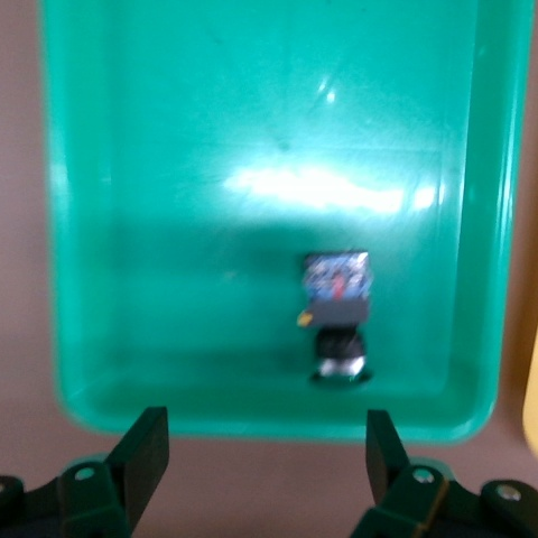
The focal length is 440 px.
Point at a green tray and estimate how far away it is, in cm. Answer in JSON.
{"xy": [83, 224], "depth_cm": 24.4}
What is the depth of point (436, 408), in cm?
25.9
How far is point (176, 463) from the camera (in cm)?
27.8
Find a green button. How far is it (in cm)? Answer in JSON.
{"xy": [337, 314], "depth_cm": 23.5}
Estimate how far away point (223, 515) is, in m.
0.282
